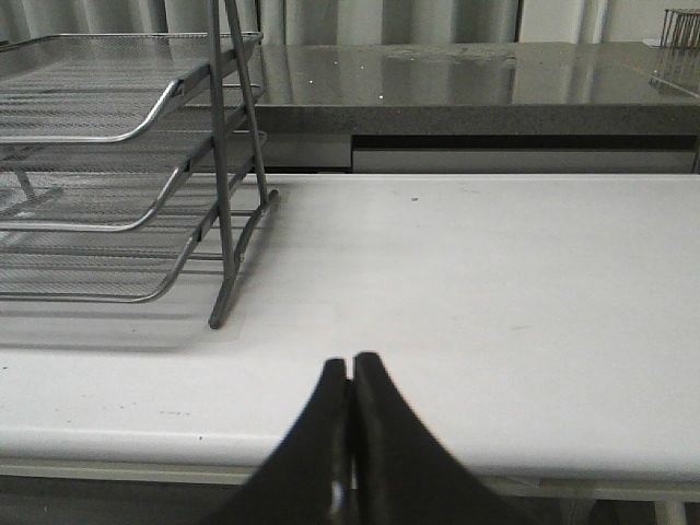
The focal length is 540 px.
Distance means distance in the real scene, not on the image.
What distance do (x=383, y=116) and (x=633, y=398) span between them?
18.19 inches

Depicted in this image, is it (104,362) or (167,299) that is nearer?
(104,362)

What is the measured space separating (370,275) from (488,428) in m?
0.201

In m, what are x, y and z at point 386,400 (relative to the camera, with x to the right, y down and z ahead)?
(0.007, 0.025, 0.091)

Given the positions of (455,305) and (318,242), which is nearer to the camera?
(455,305)

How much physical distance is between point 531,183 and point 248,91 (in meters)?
0.385

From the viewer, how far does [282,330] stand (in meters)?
0.436

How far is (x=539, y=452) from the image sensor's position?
327 millimetres

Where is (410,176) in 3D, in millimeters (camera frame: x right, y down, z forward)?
(88, -100, 735)

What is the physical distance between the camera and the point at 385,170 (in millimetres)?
750

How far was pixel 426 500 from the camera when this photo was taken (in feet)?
0.208

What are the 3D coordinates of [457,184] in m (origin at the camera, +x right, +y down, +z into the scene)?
(0.146, -0.086, 0.708)

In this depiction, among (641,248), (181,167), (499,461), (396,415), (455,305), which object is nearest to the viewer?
(396,415)

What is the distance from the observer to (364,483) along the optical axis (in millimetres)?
82

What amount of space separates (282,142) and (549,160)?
36.1cm

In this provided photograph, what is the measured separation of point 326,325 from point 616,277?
27.4 cm

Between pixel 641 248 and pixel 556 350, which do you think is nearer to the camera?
pixel 556 350

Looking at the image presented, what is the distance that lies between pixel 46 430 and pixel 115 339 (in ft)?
0.301

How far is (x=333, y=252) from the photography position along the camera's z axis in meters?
0.553

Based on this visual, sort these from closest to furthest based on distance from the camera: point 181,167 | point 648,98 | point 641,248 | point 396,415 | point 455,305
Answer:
point 396,415 → point 181,167 → point 455,305 → point 641,248 → point 648,98

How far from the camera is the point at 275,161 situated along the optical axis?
75.1cm

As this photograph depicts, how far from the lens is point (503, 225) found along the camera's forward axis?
0.600 m

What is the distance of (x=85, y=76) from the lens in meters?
0.569
